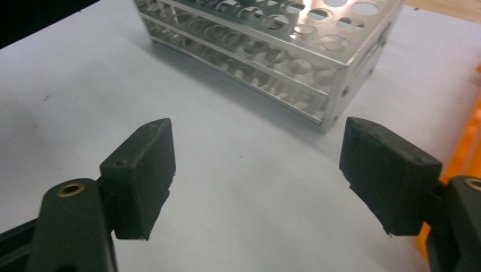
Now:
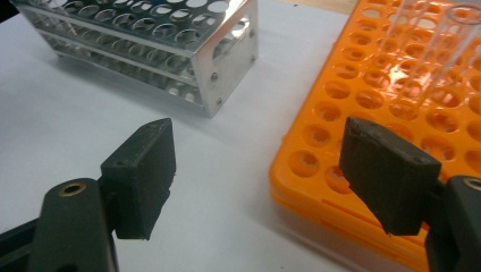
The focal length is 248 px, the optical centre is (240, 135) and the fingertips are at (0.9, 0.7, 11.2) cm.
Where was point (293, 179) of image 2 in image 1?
out of view
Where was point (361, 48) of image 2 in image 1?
out of view
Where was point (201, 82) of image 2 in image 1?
[335, 96]
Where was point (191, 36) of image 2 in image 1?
[335, 42]
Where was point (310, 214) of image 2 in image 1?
out of view
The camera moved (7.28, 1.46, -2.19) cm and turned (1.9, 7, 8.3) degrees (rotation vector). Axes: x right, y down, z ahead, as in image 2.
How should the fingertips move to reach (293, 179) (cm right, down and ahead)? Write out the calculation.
Match in image 1: out of view, so can't triangulate
Estimated depth ≈ 14.2 cm
Right of the camera = (x - centre x) × depth / focal length = (293 - 240) × 14.2 / 248 = 3.0 cm
Down from the camera = (y - centre y) × depth / focal length = (179 - 135) × 14.2 / 248 = 2.5 cm
From the fingertips = (right, down, depth) - fingertips = (3.0, 2.5, 14.2) - (0.9, 0.7, 11.2) = (2.1, 1.8, 3.0) cm
Is that point where the fingertips would close? no
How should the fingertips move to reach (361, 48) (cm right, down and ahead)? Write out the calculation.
Match in image 1: out of view, so can't triangulate
Estimated depth ≈ 20.2 cm
Right of the camera ≈ 10.0 cm
Down from the camera ≈ -7.2 cm
From the fingertips = (right, down, depth) - fingertips = (10.0, -7.2, 20.2) - (0.9, 0.7, 11.2) = (9.1, -7.9, 9.0) cm
Is that point where the fingertips would close? no
